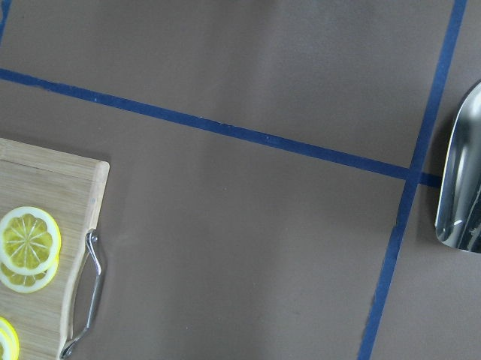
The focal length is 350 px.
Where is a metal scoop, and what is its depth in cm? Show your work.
Location: (458, 217)
Edge pixels: (458, 112), (458, 248)
Size in pixels = 248 - 112 = 136 px
Actual size: about 10.9 cm
Distance = focal length * actual size / size in pixels = 350 * 10.9 / 136 = 28.1 cm
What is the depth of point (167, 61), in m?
0.315
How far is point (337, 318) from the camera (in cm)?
29.7
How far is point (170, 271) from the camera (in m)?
0.312
